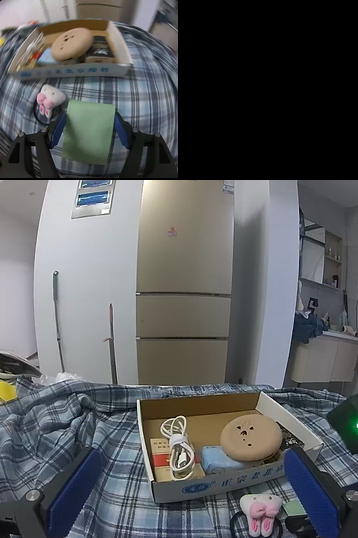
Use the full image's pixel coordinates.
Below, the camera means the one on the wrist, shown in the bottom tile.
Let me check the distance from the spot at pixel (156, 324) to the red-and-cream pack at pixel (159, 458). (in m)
Estimated: 0.989m.

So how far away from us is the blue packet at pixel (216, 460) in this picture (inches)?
Looks like 9.5in.

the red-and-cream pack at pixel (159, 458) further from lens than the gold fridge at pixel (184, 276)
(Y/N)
N.

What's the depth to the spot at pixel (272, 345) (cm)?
I'd estimate 135.4cm.

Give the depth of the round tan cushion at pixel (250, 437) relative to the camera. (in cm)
Depth: 25.5cm.

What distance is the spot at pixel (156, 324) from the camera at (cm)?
Looks like 117.9cm.

